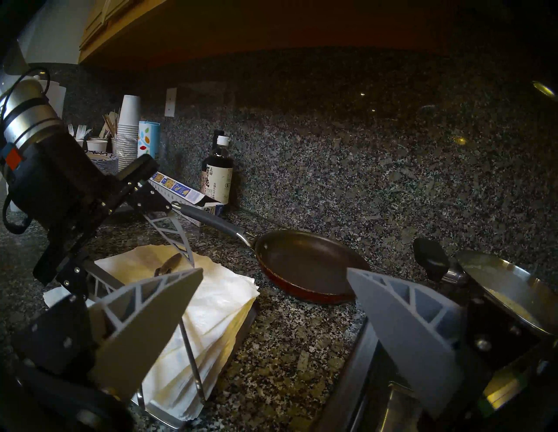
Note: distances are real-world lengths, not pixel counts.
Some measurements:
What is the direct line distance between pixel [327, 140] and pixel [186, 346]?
They're about 46.2 cm apart.
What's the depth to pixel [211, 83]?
I'd say 64.2 cm.
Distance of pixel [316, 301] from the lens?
Around 29.6 cm.
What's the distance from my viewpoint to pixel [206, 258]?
Roughly 28.4 cm.
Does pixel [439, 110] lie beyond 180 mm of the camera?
yes
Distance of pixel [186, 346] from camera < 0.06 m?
no
